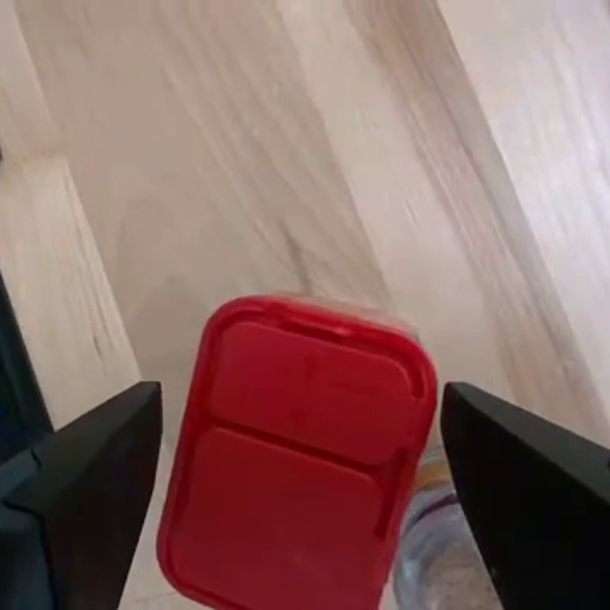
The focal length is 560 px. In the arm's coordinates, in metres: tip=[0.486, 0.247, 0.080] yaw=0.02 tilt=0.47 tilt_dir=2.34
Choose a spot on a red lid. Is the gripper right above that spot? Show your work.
Red lid: pixel (297, 449)
Where the gripper would land: (303, 398)
Offset right in the picture ≈ 0.000 m
Offset up in the picture ≈ -0.010 m
Picture right, in the arm's axes = (cos(yaw), sin(yaw)) = (cos(0.02), sin(0.02)) = (1.000, 0.020)
Picture up, in the arm's axes = (-sin(yaw), cos(yaw)) = (-0.020, 1.000)
Move = offset right · picture right + offset up · picture up = 0.000 · (1.000, 0.020) + (-0.010) · (-0.020, 1.000) = (0.000, -0.010) m
New position = tip + move = (0.486, 0.247) + (0.000, -0.010) = (0.486, 0.237) m
Length of the move = √(0.000² + (-0.010)²) = 0.010 m
Lined up (within 0.02 m)? 0.010 < 0.02, so yes
